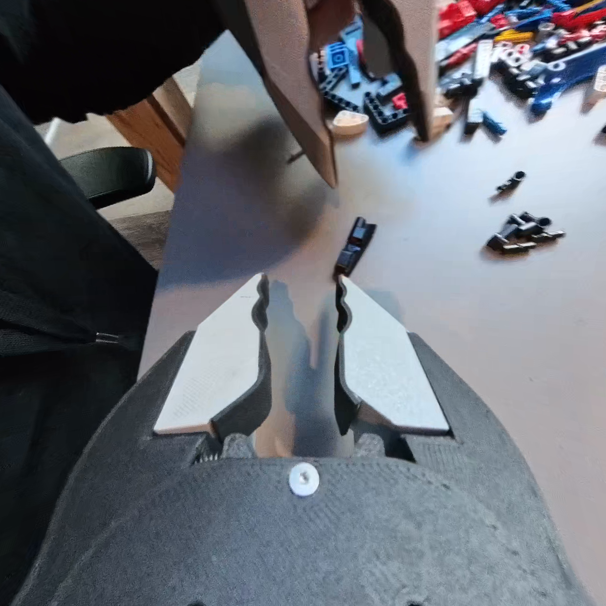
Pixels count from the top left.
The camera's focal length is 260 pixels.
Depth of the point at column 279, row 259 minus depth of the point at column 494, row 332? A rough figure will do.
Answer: approx. 4 centimetres
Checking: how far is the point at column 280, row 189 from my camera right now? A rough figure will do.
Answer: approx. 20 centimetres
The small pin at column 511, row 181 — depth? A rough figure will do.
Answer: approx. 16 centimetres
